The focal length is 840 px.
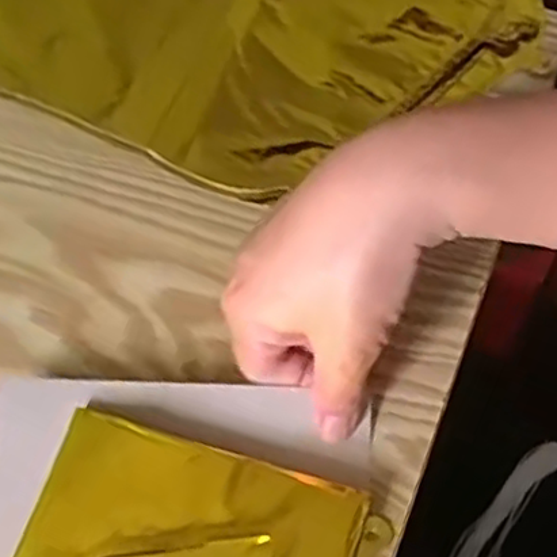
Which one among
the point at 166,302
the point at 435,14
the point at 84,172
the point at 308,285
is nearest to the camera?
the point at 308,285

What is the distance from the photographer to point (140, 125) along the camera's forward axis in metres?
0.46

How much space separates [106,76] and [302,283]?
0.22 metres

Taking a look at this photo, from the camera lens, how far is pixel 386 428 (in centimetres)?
36.4

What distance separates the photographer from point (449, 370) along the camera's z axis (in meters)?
0.38

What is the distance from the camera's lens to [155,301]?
404 mm

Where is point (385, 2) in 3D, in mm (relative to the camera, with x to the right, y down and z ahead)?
(61, -154, 502)

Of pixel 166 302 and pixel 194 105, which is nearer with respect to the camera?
pixel 166 302

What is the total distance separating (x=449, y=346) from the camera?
38.5 cm

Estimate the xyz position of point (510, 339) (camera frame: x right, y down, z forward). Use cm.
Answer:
(19.3, 5.2, 70.2)

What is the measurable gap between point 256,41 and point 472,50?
0.12 metres

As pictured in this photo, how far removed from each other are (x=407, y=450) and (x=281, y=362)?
6.8 centimetres

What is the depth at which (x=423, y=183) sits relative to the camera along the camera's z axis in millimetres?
291

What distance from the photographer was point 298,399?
1.191ft

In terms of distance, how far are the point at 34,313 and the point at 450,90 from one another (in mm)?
249

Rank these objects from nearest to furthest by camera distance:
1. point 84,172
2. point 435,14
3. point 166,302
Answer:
1. point 166,302
2. point 84,172
3. point 435,14

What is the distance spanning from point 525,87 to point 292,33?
129 mm

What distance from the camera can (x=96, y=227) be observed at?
432mm

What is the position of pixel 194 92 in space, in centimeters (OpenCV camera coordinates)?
(-4.5, -9.7, 46.5)

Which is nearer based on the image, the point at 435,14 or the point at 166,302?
the point at 166,302

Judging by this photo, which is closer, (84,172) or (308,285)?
(308,285)

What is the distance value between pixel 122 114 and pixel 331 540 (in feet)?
0.83

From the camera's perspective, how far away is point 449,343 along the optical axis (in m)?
0.39
